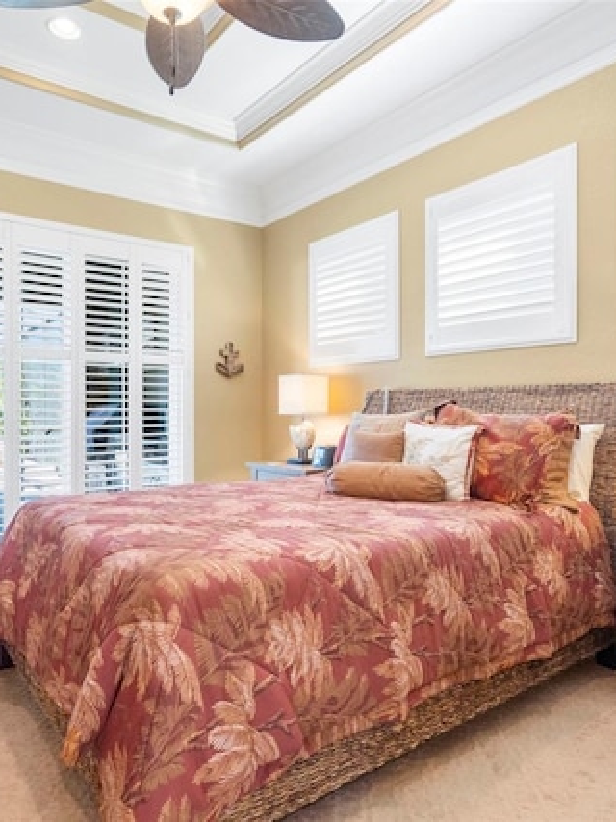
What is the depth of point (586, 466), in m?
2.590
